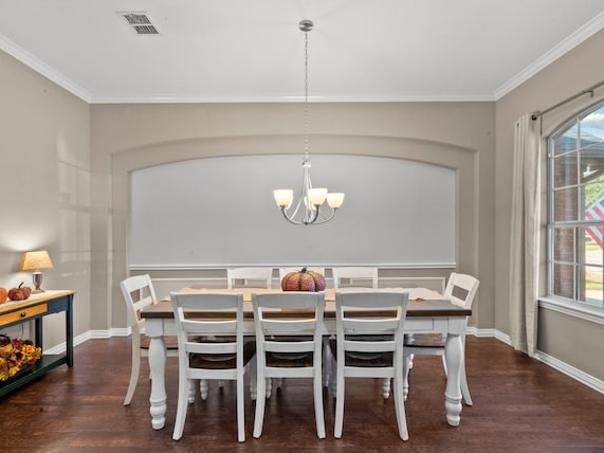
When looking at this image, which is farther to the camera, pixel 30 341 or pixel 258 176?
pixel 258 176

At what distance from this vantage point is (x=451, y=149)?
15.4 ft

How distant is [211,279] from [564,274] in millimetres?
3830

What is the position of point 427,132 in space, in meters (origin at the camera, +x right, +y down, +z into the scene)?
(1.55, -1.15, 4.59)

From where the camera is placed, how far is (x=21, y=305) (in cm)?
304

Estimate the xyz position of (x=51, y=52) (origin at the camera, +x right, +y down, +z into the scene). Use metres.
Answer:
(-2.34, -1.62, 3.50)

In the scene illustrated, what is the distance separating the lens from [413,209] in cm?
475

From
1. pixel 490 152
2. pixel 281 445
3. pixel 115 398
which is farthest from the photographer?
pixel 490 152

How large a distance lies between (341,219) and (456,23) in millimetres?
2446

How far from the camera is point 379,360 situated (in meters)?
2.46

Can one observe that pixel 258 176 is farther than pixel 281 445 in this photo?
Yes

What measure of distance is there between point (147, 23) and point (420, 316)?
3.03 m

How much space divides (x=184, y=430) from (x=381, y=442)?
1266 millimetres

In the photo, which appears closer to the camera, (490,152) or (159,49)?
(159,49)

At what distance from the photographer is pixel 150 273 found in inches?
186

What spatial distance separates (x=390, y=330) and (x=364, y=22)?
2.37 m

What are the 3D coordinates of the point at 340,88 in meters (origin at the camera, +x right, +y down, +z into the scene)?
(0.44, -1.60, 4.34)

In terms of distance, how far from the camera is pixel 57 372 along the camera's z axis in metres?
3.48

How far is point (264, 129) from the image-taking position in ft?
15.1

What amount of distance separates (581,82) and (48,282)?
17.7 ft

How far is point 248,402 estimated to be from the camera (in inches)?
111

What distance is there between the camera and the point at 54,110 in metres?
3.99

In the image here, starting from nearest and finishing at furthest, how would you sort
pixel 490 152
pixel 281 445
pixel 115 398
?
pixel 281 445 < pixel 115 398 < pixel 490 152
